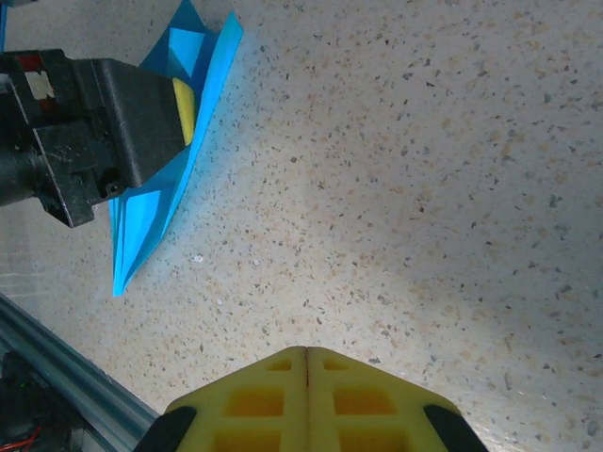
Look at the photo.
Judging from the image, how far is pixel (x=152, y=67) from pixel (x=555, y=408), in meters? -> It comes to 0.27 m.
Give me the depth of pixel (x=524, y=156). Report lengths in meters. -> The depth is 0.14 m.
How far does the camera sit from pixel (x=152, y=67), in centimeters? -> It's about 23 cm away.
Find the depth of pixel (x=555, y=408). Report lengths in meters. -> Estimated at 0.13 m.
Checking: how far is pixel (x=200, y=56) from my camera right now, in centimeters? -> Approximately 23 cm.
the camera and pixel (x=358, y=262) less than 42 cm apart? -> Yes.
